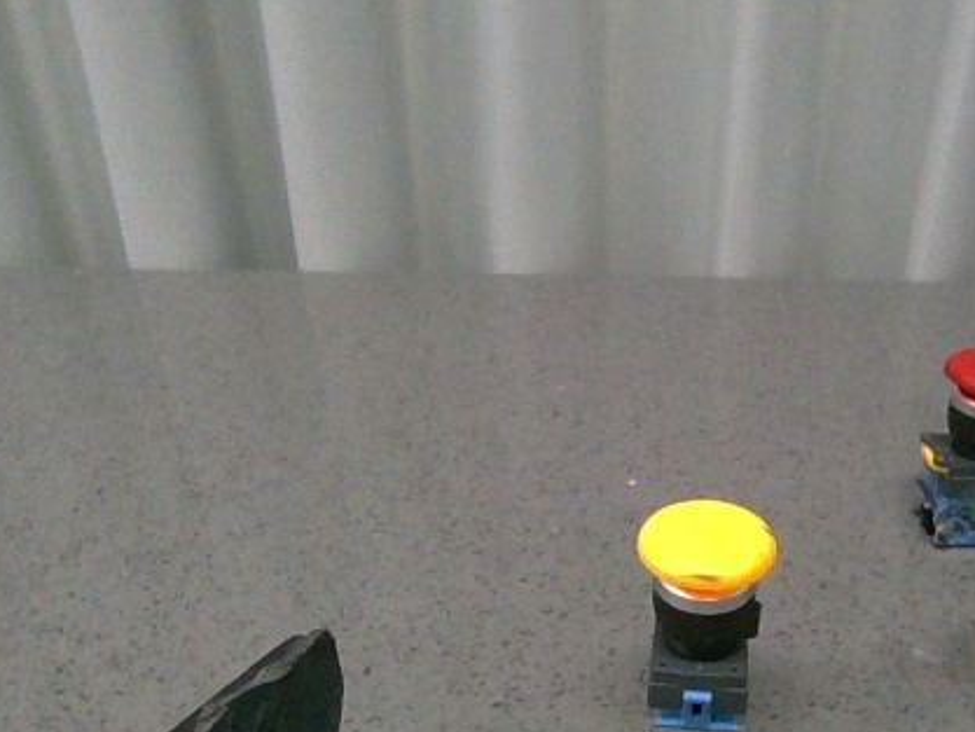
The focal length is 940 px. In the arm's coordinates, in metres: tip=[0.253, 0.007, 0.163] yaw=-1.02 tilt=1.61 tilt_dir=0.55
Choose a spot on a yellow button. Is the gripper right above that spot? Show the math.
Yellow button: pixel (707, 550)
Going straight down, the gripper lands: below the image
Gap right in the image ≈ 0.017 m
Gap up in the image ≈ 0.136 m
Image right, in the arm's axes = (cos(yaw), sin(yaw)) = (cos(-1.02), sin(-1.02)) = (0.523, -0.852)
Image up, in the arm's axes = (-sin(yaw), cos(yaw)) = (0.852, 0.523)
Move = gap right × image right + gap up × image up = 0.017 × (0.523, -0.852) + 0.136 × (0.852, 0.523) = (0.125, 0.057) m
Goal = tip + move = (0.253, 0.007) + (0.125, 0.057) = (0.378, 0.064) m
Distance to move = √(0.125² + 0.057²) = 0.137 m
Lined up (within 0.02 m)? 0.137 ≥ 0.02, so no
